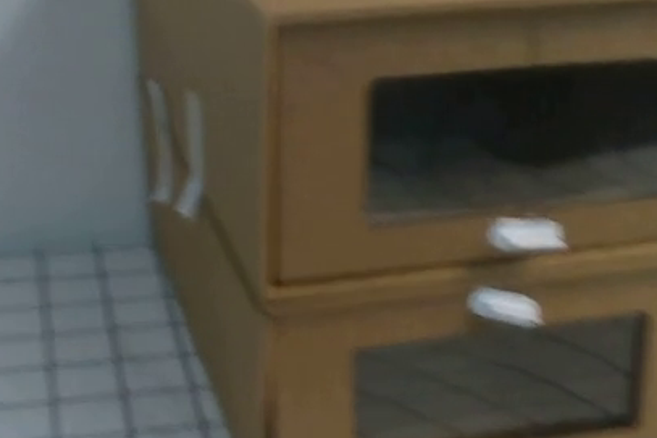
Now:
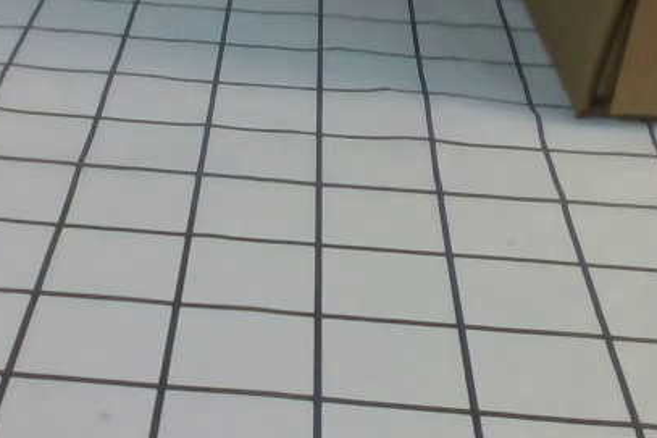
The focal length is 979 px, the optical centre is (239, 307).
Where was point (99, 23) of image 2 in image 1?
out of view
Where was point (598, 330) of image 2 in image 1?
out of view
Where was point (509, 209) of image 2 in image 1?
out of view
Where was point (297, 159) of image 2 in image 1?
out of view
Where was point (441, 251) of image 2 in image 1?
out of view
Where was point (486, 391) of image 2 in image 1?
out of view
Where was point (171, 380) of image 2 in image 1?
out of view
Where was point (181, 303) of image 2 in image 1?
out of view
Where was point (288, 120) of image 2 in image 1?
out of view
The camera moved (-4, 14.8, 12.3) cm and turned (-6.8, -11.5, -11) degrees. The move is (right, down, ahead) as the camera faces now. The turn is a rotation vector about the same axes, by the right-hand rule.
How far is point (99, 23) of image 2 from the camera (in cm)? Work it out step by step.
In image 1: out of view, so can't triangulate
Estimated depth ≈ 49.6 cm
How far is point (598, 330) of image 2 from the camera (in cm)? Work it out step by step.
In image 1: out of view, so can't triangulate
Estimated depth ≈ 32.3 cm
